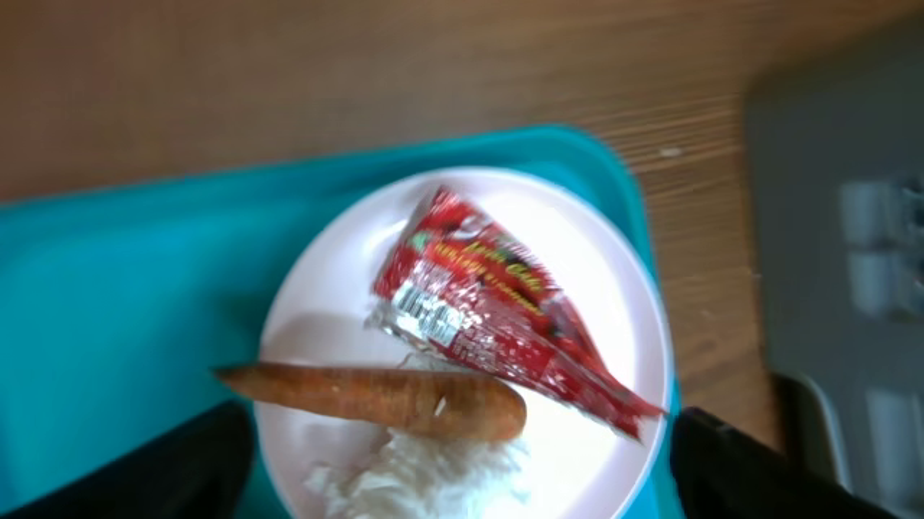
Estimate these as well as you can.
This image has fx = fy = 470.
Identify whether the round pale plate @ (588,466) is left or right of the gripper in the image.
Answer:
right
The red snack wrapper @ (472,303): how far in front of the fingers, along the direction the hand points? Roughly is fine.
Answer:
about 10 cm
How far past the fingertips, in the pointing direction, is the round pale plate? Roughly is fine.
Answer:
about 9 cm
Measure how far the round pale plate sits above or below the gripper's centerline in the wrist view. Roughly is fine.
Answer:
down: 12 cm
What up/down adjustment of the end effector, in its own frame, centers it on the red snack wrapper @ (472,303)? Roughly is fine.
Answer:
down: 3 cm
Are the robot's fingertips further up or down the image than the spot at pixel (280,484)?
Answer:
up
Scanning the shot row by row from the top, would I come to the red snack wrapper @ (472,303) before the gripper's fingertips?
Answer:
yes
